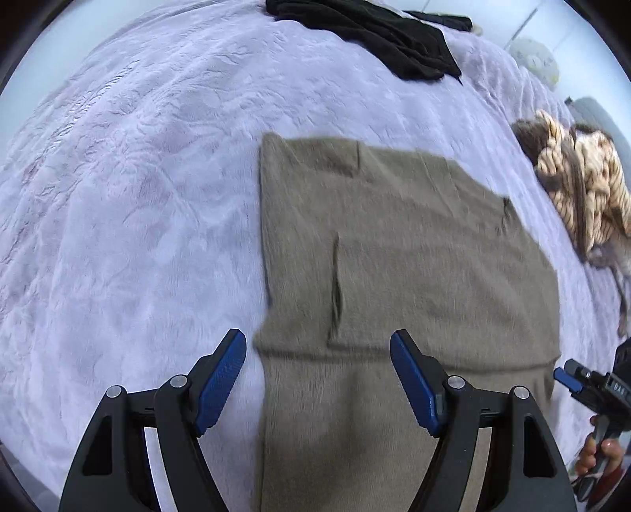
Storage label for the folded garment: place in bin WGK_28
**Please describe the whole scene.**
A partly folded taupe garment is spread on a pale lilac plush cover, with a black cloth beyond it and a beige and brown bundle off to the right. Two black gripper jaws with blue pads reach in from the bottom, and part of another similar gripper with a person's fingers shows at the right edge.

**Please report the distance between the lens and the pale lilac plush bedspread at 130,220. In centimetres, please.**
Around 14.8 cm.

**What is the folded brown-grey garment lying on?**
It is lying on a pale lilac, fuzzy blanket.

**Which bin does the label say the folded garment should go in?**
Bin WGK_28

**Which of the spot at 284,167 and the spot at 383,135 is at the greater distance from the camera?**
The spot at 383,135.

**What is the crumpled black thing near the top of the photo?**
A piece of black cloth or clothing

